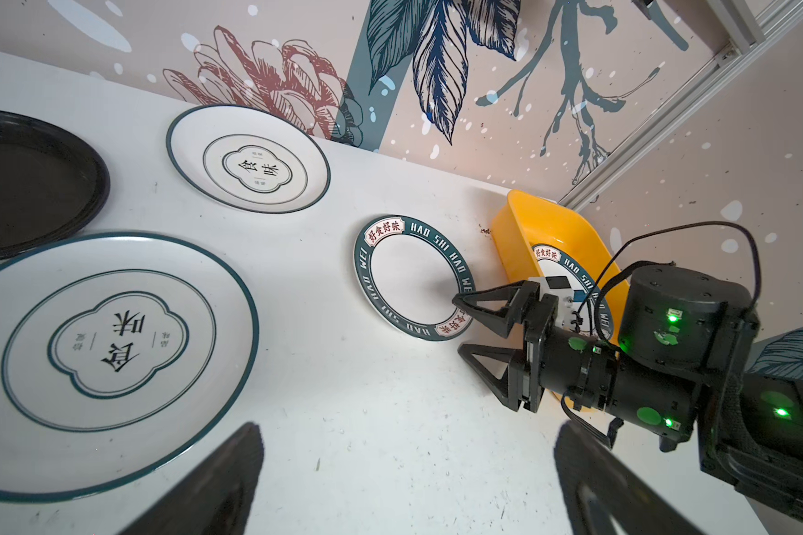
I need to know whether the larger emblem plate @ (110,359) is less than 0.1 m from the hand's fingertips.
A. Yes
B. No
B.
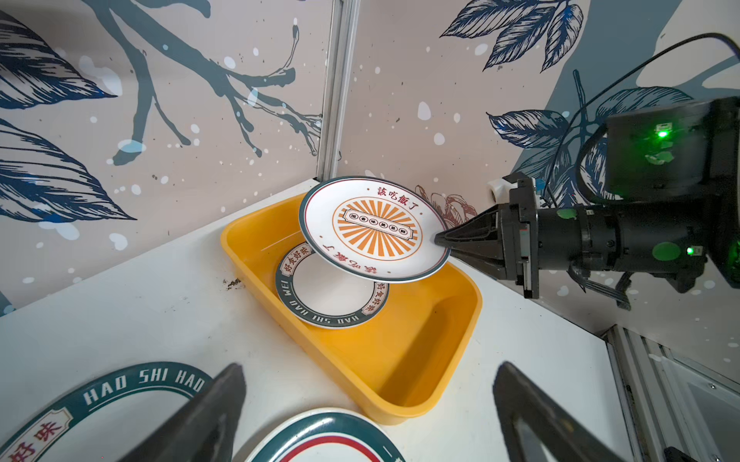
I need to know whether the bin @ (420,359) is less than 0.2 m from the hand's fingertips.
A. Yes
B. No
B.
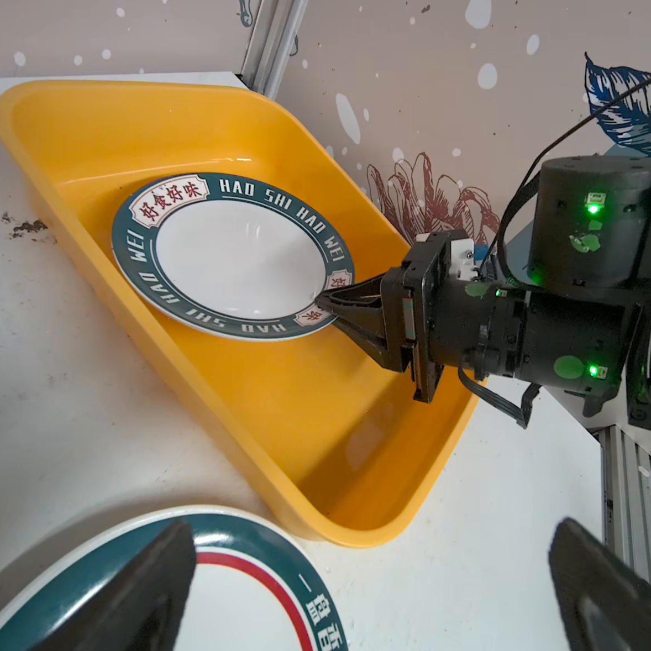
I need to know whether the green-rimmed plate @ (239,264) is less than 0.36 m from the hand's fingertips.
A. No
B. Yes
B.
